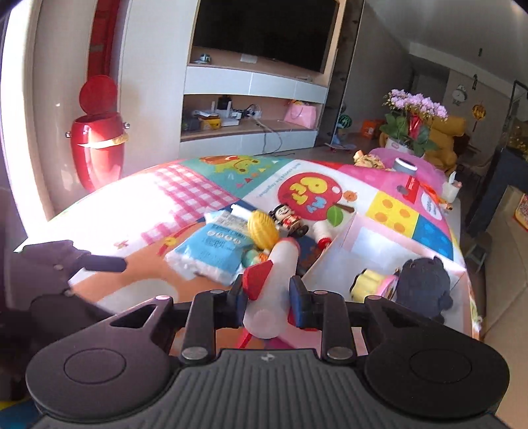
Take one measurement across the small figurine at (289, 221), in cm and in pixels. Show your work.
True size ~ 6.3 cm
Edges: (275, 207), (303, 235)
Size in the image = sqrt((303 - 275)**2 + (235 - 207)**2) = 40 px
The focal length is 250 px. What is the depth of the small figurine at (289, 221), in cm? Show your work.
Depth = focal length * true size / size in the image = 250 * 6.3 / 40 = 39.4 cm
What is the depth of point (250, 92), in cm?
177.8
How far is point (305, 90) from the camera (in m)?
2.19
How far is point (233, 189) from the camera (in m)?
0.46
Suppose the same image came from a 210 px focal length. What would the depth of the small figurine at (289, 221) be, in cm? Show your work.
Depth = focal length * true size / size in the image = 210 * 6.3 / 40 = 33.1 cm
